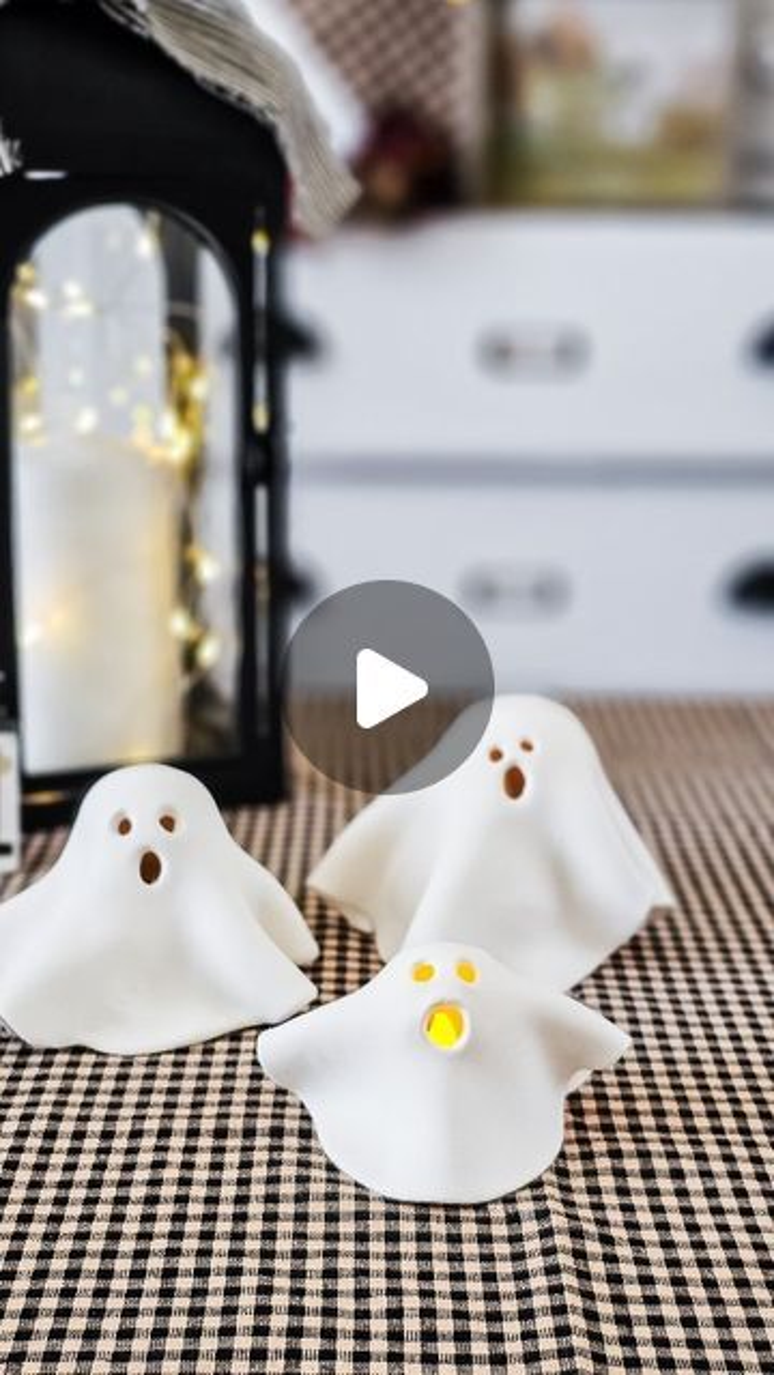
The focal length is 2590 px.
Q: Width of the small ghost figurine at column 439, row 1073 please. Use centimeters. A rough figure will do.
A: It's about 10cm across.
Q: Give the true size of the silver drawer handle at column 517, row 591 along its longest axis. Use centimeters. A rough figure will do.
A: Roughly 8cm at its longest.
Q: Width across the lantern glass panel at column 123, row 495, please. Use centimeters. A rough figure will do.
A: I'd say 8cm.
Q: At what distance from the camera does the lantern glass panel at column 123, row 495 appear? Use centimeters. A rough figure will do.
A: I'd say 98cm.
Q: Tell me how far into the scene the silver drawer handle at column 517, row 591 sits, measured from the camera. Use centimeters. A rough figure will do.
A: Approximately 186cm.
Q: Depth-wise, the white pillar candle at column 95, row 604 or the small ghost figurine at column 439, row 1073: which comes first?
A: Should be the small ghost figurine.
